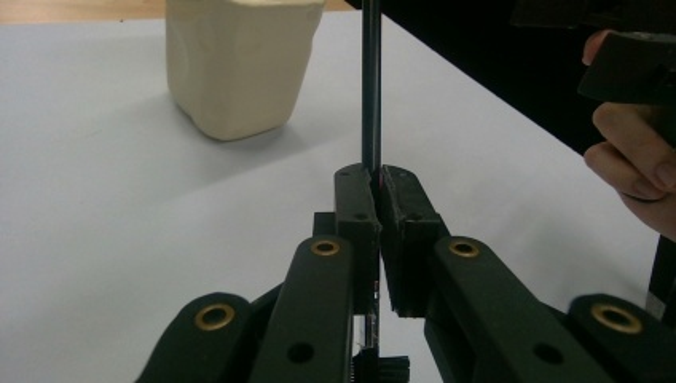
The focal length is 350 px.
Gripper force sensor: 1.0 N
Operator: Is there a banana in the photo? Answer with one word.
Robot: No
Operator: Would pixel (539, 276) be more than 20 cm from the camera in this shot? (Y/N)
Robot: Y
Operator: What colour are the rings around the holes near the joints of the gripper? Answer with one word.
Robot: Gold
Operator: Say how much deeper pixel (260, 104) sits than pixel (649, 136).
Robot: 6.4 cm
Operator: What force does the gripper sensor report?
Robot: The gripper force sensor reports 1.0 N.
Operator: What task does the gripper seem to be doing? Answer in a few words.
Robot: Holding a thin rod
Operator: Pixel (160, 332) is how far from the camera?
Robot: 16.7 cm
Operator: Is it the case that the spot seen at (238, 64) lies farther from the camera than the rod seen at (370, 80)? (Y/N)
Robot: Y
